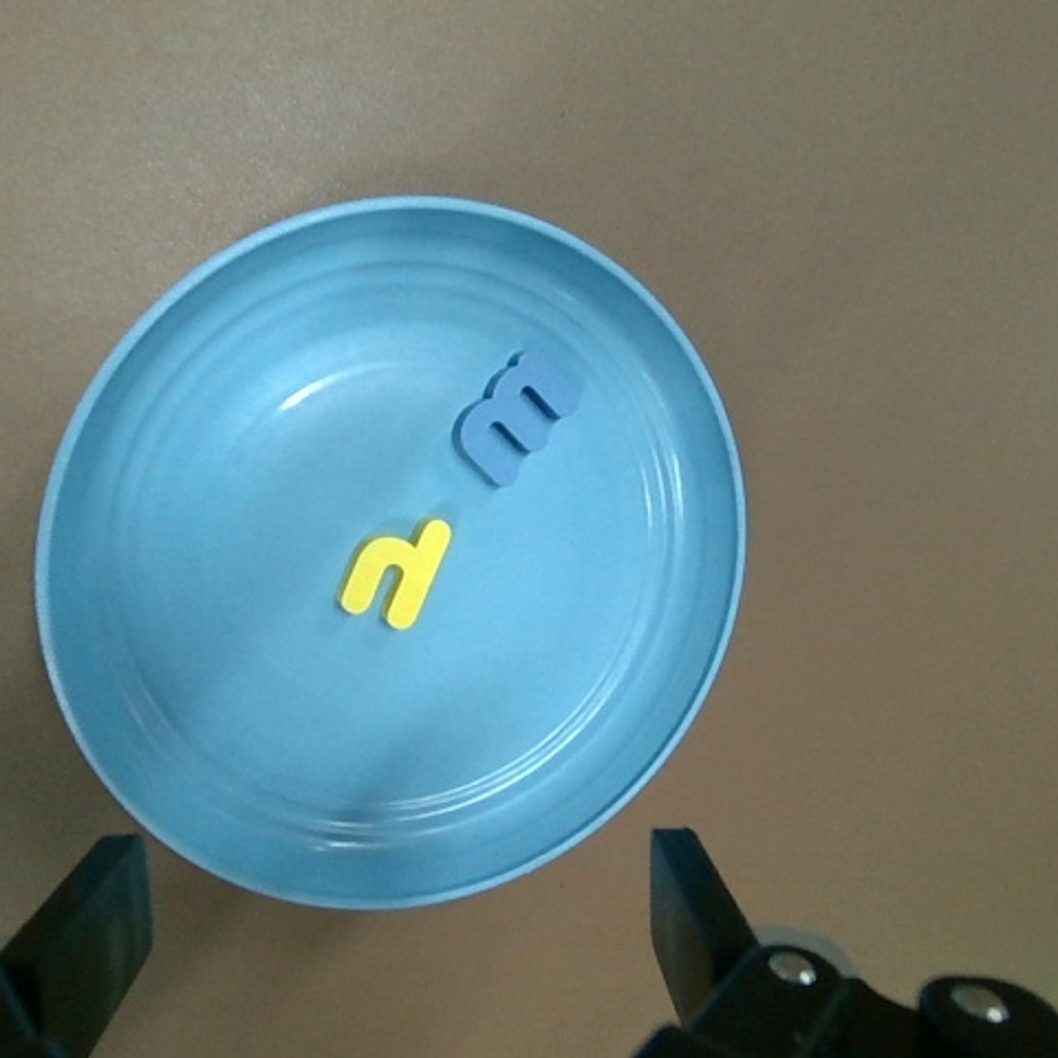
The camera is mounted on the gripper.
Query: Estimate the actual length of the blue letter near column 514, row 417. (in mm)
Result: 37 mm
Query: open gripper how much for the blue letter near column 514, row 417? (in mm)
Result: 23 mm
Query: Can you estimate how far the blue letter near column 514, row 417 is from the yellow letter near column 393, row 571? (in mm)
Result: 56 mm
